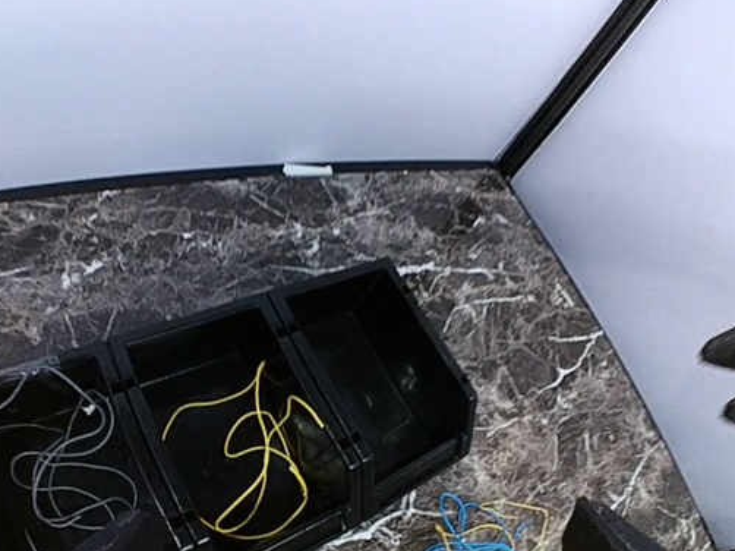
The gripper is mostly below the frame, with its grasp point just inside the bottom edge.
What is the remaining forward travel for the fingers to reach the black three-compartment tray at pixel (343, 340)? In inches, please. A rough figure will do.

about 13 in

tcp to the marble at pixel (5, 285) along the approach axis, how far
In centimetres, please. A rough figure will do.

about 26 cm

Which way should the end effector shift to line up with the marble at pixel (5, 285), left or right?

left

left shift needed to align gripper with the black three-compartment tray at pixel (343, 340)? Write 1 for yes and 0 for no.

1

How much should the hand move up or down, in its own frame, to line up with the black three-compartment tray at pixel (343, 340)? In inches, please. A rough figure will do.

down by 6 in

